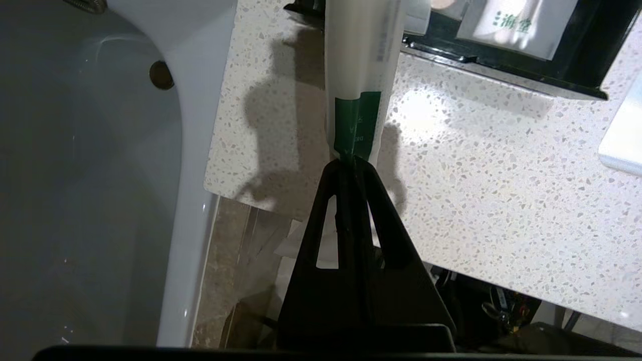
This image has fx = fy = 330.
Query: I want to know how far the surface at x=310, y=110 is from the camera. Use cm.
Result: around 28.6 cm
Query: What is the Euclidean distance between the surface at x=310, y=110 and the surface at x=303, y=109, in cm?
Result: around 0.6 cm
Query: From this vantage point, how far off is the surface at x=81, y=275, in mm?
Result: around 1197 mm
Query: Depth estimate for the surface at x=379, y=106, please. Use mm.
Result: around 125 mm
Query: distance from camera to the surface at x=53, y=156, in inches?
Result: around 41.7 in
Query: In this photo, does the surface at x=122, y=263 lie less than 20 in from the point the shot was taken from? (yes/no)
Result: no
